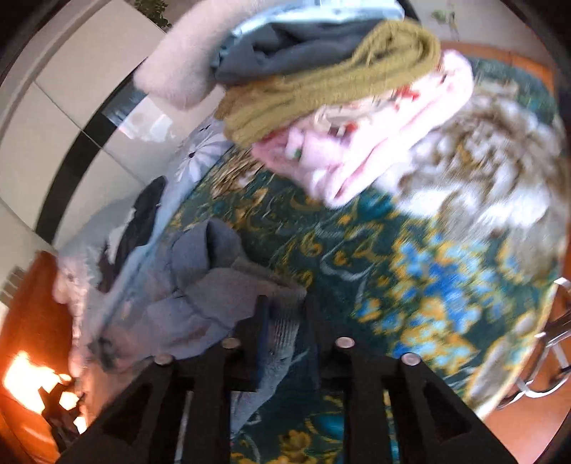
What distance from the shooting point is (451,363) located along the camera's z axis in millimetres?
90

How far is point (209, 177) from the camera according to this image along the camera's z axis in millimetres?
508

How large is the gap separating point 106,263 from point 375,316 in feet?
2.356

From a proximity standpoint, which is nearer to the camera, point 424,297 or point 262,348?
point 262,348

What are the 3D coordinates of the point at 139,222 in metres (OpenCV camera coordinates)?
(-0.408, -0.066, 0.515)

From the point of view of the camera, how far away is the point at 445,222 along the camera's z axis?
0.444ft

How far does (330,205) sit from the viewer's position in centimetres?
20.1

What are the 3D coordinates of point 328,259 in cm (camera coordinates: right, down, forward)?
(3.8, 1.2, 18.4)

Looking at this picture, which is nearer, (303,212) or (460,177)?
(460,177)

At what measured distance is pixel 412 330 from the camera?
0.117 metres

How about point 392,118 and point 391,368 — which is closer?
point 391,368

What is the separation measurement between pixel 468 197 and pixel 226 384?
0.665ft

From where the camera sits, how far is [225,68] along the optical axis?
0.397 feet

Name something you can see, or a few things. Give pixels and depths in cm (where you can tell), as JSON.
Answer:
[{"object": "sweatpants", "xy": [281, 328]}, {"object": "teal patterned blanket", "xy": [410, 286], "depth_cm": 13.2}]

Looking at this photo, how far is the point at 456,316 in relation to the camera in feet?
0.338

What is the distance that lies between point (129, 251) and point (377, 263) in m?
0.605

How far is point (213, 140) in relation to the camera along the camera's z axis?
0.506 metres

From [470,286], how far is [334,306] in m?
0.104
